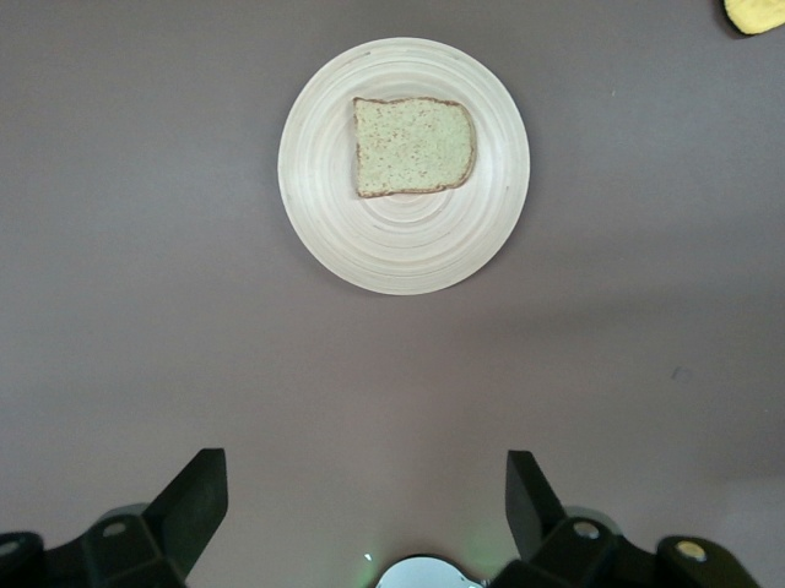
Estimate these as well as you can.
For my lab report, what is the width of the plate at (401, 244)?
(a) 30.3 cm (b) 55.5 cm
(a)
